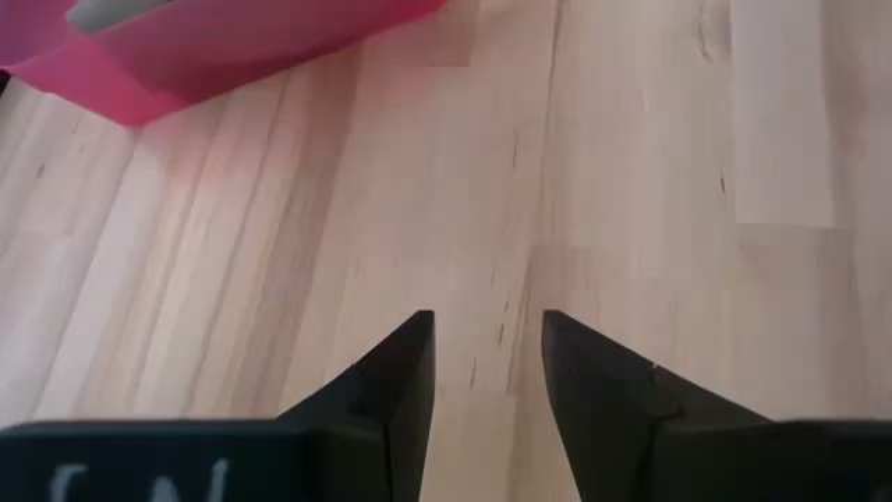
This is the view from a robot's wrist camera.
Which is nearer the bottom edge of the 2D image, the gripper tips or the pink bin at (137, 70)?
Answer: The gripper tips are closer to the bottom edge than the pink bin at (137, 70).
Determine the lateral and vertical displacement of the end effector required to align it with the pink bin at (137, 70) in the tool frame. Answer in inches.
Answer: You'd move 7.4 in to the left and 2.7 in up.
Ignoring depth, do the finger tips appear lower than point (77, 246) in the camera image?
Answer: Yes.
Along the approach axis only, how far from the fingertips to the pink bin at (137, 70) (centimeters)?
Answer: 17.6 cm along the approach axis.
